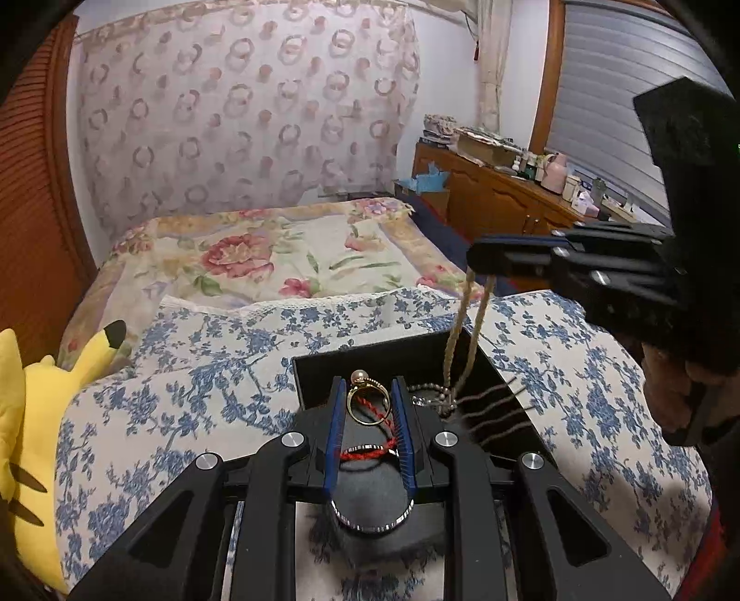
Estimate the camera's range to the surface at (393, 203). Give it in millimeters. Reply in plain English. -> The camera sees the surface at (393, 203) at a depth of 1276 millimeters.
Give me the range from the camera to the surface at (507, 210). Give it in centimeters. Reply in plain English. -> The z-distance from the camera to the surface at (507, 210) is 135.3 centimeters.
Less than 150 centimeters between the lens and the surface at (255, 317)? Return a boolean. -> true
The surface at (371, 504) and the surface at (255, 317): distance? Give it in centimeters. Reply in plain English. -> The Euclidean distance from the surface at (371, 504) to the surface at (255, 317) measures 55.6 centimeters.
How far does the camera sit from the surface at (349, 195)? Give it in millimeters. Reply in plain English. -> The surface at (349, 195) has a depth from the camera of 1957 millimeters.
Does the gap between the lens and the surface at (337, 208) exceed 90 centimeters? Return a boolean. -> true
